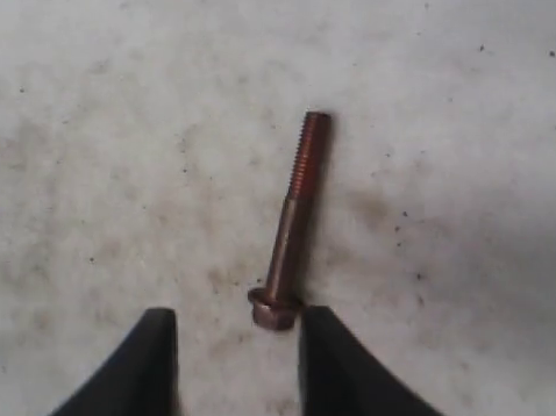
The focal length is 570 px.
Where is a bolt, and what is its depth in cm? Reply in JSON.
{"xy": [276, 303], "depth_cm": 19.4}
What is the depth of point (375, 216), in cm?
19.1
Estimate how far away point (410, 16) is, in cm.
18.0
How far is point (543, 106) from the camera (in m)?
0.168
